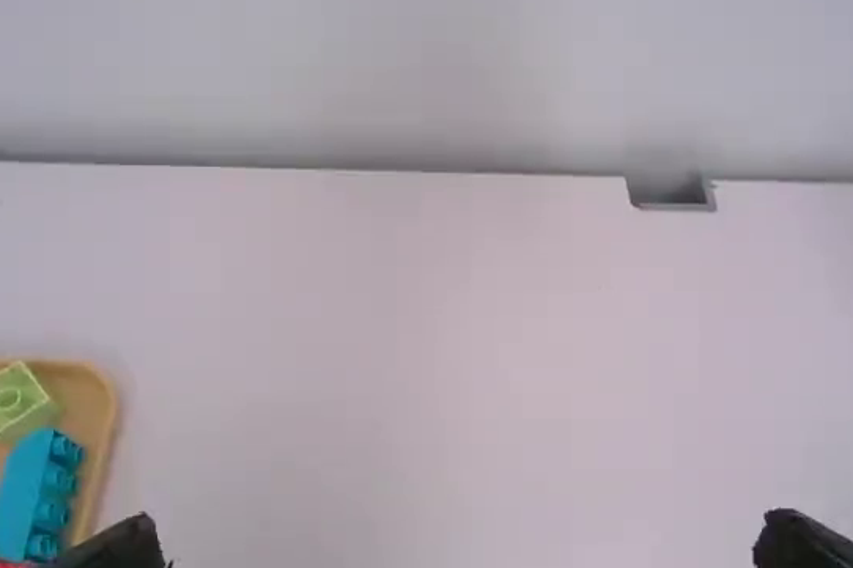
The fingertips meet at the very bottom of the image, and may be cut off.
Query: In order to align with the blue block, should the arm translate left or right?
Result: I'm going with left.
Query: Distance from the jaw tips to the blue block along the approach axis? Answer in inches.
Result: 5.7 inches in the pointing direction.
